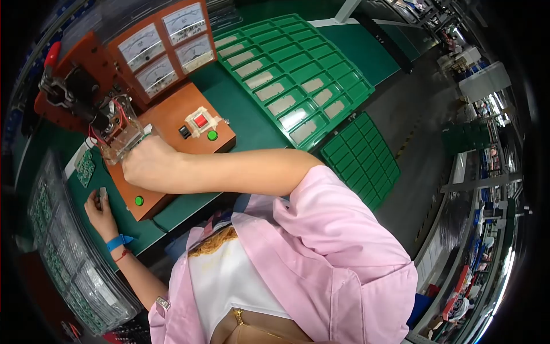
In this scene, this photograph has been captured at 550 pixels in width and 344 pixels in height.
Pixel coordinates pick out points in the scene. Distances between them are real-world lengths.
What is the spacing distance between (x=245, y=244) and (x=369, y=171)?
72.4cm

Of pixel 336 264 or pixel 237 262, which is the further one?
pixel 237 262

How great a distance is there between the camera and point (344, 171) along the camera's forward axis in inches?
27.45

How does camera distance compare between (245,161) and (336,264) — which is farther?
(245,161)

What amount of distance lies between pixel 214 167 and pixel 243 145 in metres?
0.16

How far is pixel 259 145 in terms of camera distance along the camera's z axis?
1.220 ft

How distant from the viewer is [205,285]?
178mm

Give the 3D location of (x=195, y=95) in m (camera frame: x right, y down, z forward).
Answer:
(-0.137, -0.134, 0.287)

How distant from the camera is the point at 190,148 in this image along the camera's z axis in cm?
27.3

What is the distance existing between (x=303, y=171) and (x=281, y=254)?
0.12 meters

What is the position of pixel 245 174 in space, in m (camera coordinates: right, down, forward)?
(-0.031, 0.009, 0.229)

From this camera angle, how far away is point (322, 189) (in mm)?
223

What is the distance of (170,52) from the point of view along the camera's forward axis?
20.1cm

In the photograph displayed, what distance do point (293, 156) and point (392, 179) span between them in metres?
0.79

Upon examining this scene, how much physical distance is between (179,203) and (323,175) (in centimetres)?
27.7

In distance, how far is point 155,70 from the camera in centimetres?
20.9

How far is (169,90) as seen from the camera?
0.27 meters

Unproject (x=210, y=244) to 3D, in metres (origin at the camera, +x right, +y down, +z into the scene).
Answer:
(-0.089, 0.115, 0.237)

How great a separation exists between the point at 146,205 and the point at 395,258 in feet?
1.17

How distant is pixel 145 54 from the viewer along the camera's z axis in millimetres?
169
